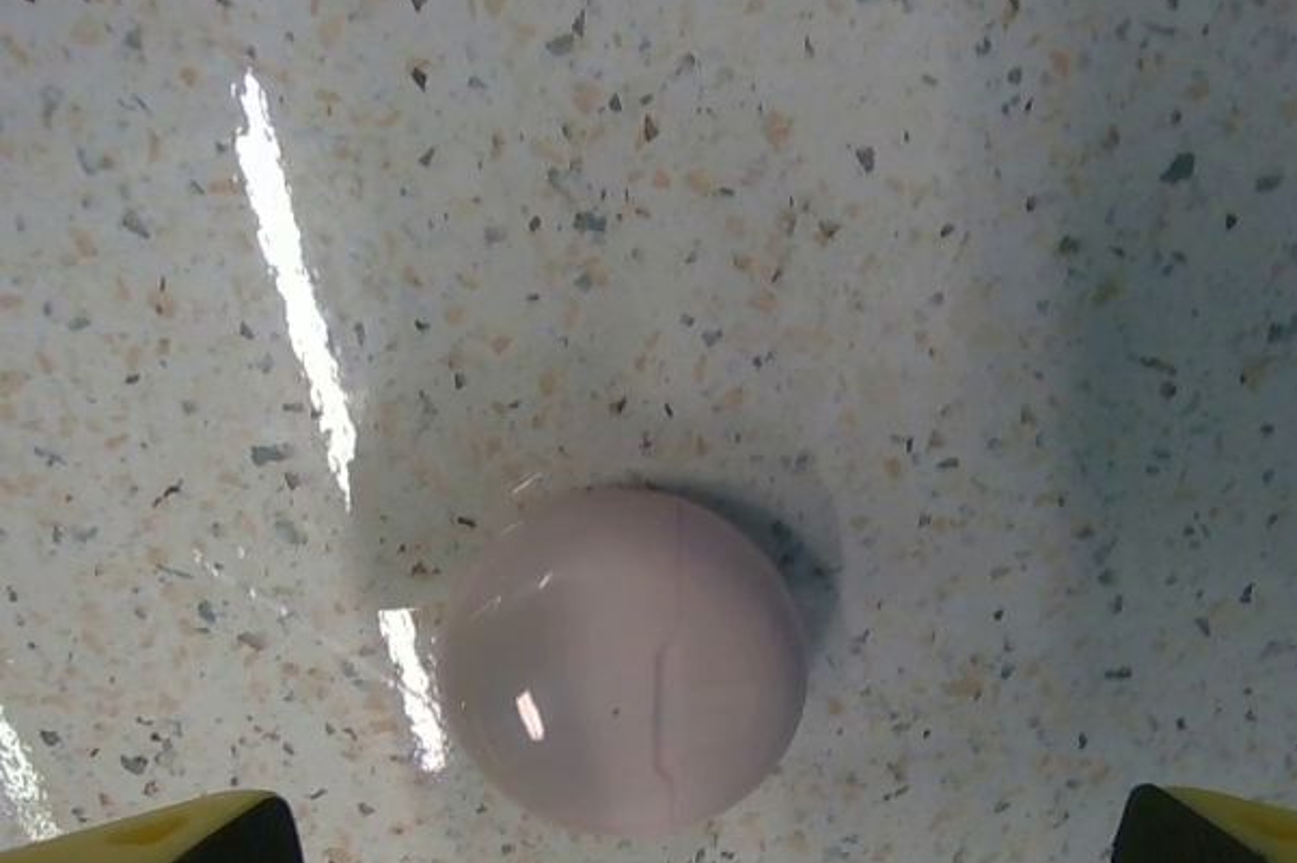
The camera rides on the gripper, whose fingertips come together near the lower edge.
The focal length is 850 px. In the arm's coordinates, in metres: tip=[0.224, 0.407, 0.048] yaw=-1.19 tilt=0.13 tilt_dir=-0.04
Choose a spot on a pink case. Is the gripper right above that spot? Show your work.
Pink case: pixel (629, 685)
Going straight down, the gripper lands at: (697, 731)
Offset right in the image ≈ -0.008 m
Offset up in the image ≈ 0.007 m
Image right, in the arm's axes = (cos(yaw), sin(yaw)) = (cos(-1.19), sin(-1.19)) = (0.372, -0.928)
Image up, in the arm's axes = (-sin(yaw), cos(yaw)) = (0.928, 0.372)
Move = offset right × image right + offset up × image up = -0.008 × (0.372, -0.928) + 0.007 × (0.928, 0.372) = (0.004, 0.010) m
Goal = tip + move = (0.224, 0.407) + (0.004, 0.010) = (0.228, 0.417) m
Distance to move = √(0.004² + 0.010²) = 0.011 m
Lined up (within 0.02 m)? 0.011 < 0.02, so yes
